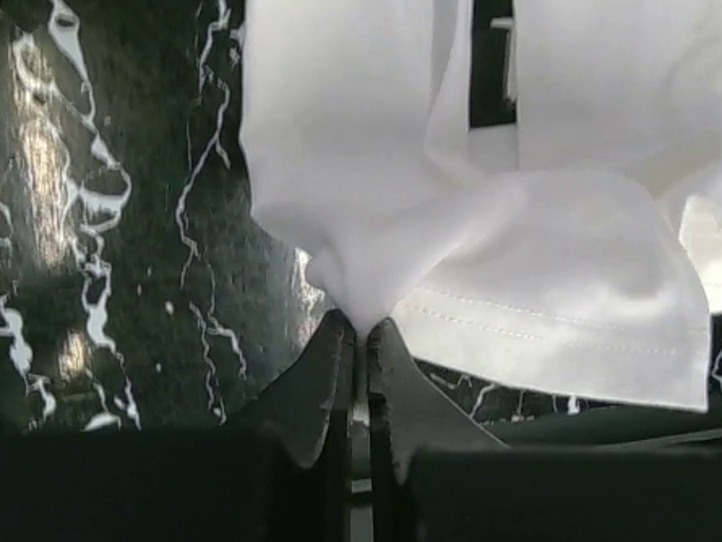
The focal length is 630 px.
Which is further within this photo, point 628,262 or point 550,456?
point 628,262

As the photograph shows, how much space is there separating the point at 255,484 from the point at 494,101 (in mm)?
266

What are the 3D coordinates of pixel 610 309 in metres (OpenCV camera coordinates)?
(0.066, 0.010, 0.165)

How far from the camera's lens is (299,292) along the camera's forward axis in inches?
11.52

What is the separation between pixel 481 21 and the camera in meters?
0.264

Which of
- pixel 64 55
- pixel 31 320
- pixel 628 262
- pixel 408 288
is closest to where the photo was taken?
pixel 408 288

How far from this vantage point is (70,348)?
10.91 inches

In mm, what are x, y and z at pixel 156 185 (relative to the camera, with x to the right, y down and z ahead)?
(-84, -35, 261)

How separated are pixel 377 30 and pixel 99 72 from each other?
0.358 ft

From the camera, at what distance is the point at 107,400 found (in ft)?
0.952

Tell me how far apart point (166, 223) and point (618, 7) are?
8.60 inches

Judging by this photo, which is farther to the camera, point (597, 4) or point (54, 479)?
point (597, 4)

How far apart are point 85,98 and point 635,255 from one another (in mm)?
205

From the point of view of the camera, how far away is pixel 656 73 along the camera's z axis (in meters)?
0.287

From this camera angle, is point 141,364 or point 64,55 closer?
point 64,55

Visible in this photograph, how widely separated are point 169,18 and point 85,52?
34mm

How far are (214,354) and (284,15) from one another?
0.152 meters

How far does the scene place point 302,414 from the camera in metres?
0.087

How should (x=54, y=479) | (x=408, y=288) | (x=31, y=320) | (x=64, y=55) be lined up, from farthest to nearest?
1. (x=31, y=320)
2. (x=64, y=55)
3. (x=408, y=288)
4. (x=54, y=479)

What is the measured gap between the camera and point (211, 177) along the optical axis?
0.264m

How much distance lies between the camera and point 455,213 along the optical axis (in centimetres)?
15.2

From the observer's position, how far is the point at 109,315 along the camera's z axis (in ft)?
0.905

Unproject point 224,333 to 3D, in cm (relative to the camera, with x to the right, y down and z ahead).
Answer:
(-6.2, 2.8, 29.1)
